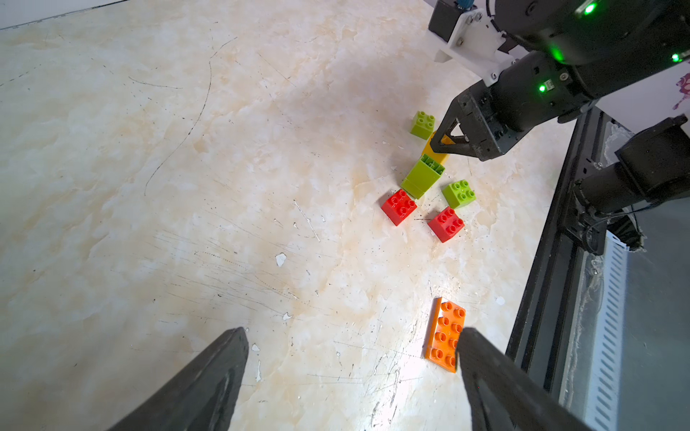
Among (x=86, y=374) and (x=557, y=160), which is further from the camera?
(x=557, y=160)

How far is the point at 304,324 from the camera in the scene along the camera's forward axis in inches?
9.52

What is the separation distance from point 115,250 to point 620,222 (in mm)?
701

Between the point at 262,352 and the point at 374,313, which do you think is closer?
the point at 262,352

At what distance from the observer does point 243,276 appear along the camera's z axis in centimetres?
24.7

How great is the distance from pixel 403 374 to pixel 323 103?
348 millimetres

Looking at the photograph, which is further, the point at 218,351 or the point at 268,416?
the point at 268,416

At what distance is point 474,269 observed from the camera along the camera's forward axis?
0.314 meters

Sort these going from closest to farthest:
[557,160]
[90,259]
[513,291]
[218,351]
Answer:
[218,351] < [90,259] < [513,291] < [557,160]

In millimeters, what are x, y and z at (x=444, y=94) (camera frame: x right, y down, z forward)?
(185, -200, 459)

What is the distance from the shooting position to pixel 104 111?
28.7 centimetres

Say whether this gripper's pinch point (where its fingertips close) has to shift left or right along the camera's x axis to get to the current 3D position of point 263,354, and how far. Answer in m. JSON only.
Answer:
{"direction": "left", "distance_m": 0.078}

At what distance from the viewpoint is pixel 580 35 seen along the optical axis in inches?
5.56

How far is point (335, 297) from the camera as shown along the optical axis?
259 millimetres

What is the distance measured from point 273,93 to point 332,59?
13.5 centimetres

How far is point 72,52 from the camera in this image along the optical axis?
30.9cm

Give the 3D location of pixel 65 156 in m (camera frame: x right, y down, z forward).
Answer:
(-0.299, -0.049, 0.255)

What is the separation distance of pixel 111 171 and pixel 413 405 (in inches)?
15.22

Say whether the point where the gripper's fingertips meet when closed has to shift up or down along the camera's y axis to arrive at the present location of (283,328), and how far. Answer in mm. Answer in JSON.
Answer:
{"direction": "down", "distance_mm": 61}

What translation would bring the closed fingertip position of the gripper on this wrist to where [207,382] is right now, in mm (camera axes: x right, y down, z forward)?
(-42, -1, -23)

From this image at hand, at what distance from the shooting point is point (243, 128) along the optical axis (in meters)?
0.322

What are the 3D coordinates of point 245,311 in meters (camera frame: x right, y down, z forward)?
(-0.099, 0.096, 0.234)

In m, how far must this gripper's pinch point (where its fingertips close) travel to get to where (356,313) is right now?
0.172

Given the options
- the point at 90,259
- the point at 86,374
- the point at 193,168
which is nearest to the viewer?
the point at 86,374

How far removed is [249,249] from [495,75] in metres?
0.291

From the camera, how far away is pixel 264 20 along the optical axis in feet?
1.403

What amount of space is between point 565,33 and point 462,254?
237 millimetres
